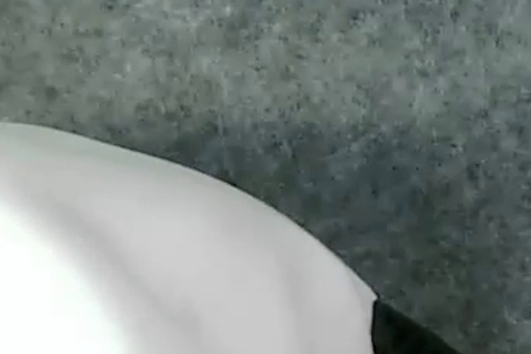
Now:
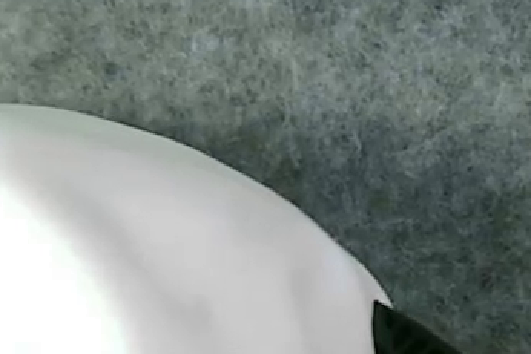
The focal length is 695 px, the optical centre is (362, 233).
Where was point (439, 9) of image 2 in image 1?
[356, 20]
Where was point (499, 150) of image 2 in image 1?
[421, 150]
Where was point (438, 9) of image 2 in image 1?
[354, 20]
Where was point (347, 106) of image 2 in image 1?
[276, 116]
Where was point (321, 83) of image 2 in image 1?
[250, 95]
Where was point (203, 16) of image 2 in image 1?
[134, 38]
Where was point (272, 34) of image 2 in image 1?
[201, 52]
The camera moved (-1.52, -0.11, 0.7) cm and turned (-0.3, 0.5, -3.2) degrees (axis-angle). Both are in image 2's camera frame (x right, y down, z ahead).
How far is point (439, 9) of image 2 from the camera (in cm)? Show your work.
Match in image 1: (356, 20)
Lens distortion: small
Without the rotation = (356, 20) rotated by (0.3, -0.5, 3.2) degrees = (362, 16)
Disparity in x = 362 − 439 = -77 px
Pixels from centre = 362 − 362 = 0 px
Depth = (focal length × move right − pixels from centre × move ahead) / disparity = (695 × (-1.52) − 0 × 0.7) / (-77) = (-1056.4 − 0) / (-77) = -1056.4 / (-77) = 13.7 cm
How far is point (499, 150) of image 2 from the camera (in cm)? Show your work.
Match in image 1: (421, 150)
Lens distortion: small
Without the rotation = (421, 150) rotated by (0.3, -0.5, 3.2) degrees = (420, 150)
Disparity in x = 420 − 499 = -79 px
Pixels from centre = 420 − 362 = 58 px
Depth = (focal length × move right − pixels from centre × move ahead) / disparity = (695 × (-1.52) − 58 × 0.7) / (-79) = (-1056.4 − 40.6) / (-79) = -1097 / (-79) = 13.9 cm
